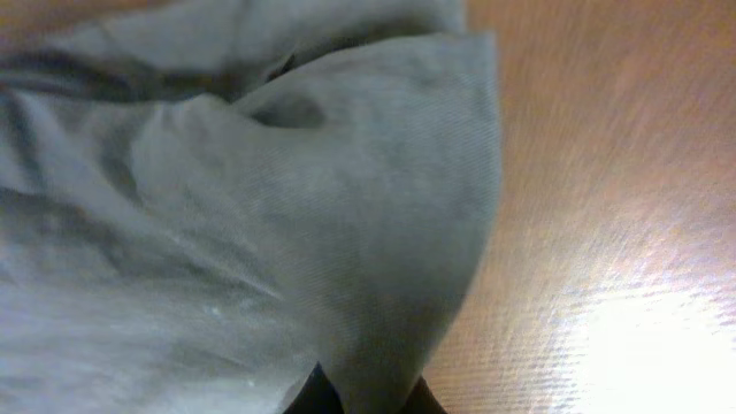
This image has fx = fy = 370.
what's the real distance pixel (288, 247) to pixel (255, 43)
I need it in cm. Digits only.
6.9

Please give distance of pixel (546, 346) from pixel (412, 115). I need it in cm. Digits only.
8.8

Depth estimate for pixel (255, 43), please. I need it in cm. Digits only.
12.5

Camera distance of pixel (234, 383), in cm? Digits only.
13.7

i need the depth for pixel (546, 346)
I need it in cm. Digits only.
12.4

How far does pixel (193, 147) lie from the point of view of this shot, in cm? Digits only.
13.0

